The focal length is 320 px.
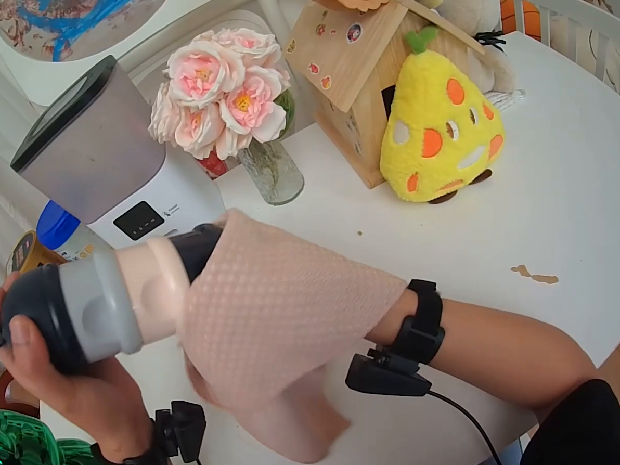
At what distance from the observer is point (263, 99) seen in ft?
1.107

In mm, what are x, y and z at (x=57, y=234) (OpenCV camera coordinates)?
(-396, 2, 392)

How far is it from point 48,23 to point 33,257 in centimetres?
43.7

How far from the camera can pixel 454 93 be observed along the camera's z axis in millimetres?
320

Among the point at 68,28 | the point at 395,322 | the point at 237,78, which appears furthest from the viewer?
the point at 68,28

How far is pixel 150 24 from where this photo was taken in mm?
389

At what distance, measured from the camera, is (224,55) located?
0.990ft

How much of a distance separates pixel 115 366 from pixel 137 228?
262mm

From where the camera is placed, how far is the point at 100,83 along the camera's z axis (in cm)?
27.3

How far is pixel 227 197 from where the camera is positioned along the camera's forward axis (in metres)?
0.563

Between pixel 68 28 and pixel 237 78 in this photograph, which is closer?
pixel 237 78

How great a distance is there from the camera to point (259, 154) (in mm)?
440

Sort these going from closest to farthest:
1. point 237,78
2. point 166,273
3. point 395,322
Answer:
point 166,273 < point 395,322 < point 237,78

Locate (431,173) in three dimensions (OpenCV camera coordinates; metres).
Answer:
(0.148, -0.070, 0.364)

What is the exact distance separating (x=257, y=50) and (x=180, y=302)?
0.265 meters

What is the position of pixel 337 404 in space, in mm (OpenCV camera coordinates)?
(36, 192, 321)

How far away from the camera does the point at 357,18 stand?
326 mm

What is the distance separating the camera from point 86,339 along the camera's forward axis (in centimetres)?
14.7

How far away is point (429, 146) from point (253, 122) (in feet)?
0.669

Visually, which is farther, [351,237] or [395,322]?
[351,237]

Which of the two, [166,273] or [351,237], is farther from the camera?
[351,237]

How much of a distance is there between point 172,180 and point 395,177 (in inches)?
11.49

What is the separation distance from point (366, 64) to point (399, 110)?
71 millimetres
